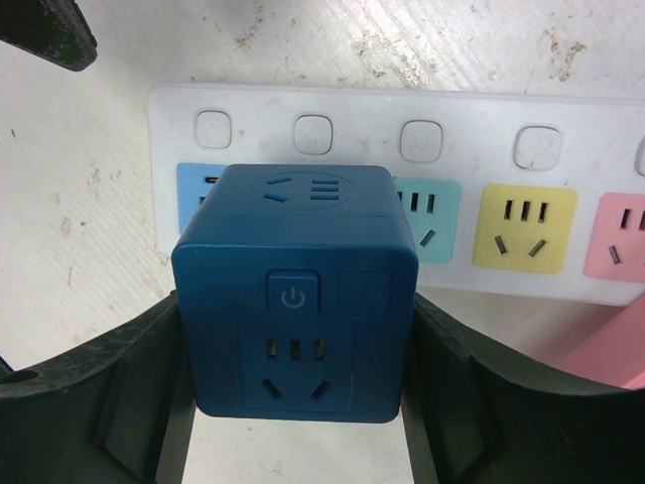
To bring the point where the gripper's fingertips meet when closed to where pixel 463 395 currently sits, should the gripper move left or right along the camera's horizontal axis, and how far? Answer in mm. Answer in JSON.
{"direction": "right", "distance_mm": 35}

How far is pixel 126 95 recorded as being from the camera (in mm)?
212

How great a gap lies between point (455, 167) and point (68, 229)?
0.207m

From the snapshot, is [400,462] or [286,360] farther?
[400,462]

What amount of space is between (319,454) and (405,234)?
197 millimetres

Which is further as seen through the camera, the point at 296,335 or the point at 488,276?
the point at 488,276

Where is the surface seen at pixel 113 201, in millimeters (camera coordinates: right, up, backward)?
(-112, 22, -230)

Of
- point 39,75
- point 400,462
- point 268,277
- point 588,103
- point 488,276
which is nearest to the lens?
point 268,277

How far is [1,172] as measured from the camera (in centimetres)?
23.5

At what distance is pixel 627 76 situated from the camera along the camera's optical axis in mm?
178

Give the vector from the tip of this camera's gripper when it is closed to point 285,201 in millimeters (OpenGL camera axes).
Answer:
(-2, 29, 27)

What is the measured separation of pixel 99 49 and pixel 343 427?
0.235 metres

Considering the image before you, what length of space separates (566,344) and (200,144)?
19.4 centimetres

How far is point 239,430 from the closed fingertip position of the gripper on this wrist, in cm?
15.2

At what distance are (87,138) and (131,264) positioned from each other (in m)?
0.070

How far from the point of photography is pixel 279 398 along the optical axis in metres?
0.122

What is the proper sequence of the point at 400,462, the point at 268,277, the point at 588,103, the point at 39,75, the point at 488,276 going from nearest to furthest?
the point at 268,277 → the point at 588,103 → the point at 488,276 → the point at 39,75 → the point at 400,462

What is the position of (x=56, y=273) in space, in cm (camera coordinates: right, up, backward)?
(-15.5, -1.9, -24.9)

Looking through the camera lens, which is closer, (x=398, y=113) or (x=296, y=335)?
(x=296, y=335)

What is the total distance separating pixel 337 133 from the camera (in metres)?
0.172

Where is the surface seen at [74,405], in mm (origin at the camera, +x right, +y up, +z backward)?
(-35, -23, -61)

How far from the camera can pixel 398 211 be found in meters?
0.118

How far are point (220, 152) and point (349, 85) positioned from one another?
2.55 inches

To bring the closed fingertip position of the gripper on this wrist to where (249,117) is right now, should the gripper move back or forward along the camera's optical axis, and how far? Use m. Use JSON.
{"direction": "forward", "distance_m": 0.026}

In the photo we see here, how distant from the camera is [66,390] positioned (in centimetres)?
6.1

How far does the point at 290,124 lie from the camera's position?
17.3 cm

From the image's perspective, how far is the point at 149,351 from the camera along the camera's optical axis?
0.092 meters
